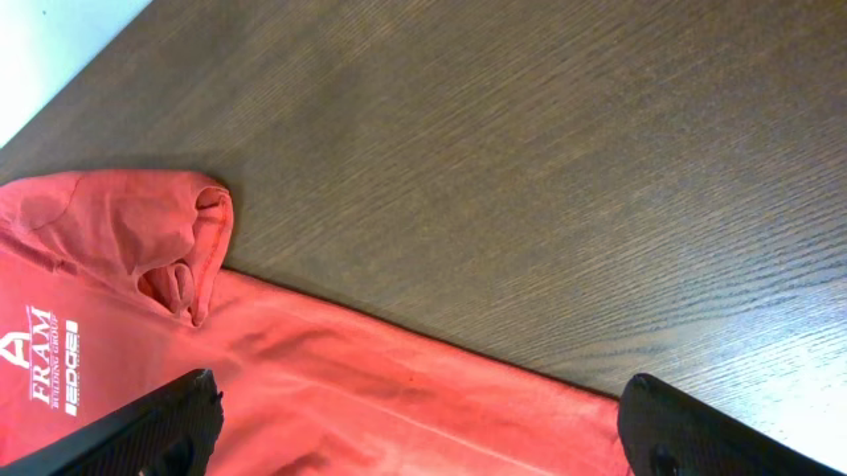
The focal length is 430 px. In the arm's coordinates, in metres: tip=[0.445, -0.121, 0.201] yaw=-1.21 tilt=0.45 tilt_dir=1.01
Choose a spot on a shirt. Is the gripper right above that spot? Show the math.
Shirt: pixel (357, 398)
Spot straight below the gripper: (505, 266)
Gap right in the picture ≈ -0.113 m
Gap up in the picture ≈ -0.111 m
Picture right, in the arm's axes = (cos(yaw), sin(yaw)) = (cos(-1.21), sin(-1.21)) = (0.353, -0.936)
Picture up, in the arm's axes = (-sin(yaw), cos(yaw)) = (0.936, 0.353)
Move = gap right · picture right + gap up · picture up = -0.113 · (0.353, -0.936) + (-0.111) · (0.936, 0.353) = (-0.144, 0.067) m
New position = tip + move = (0.445, -0.121) + (-0.144, 0.067) = (0.301, -0.054) m
Distance to move = √((-0.144)² + 0.067²) = 0.159 m
Lined up (within 0.02 m)? 0.159 ≥ 0.02, so no
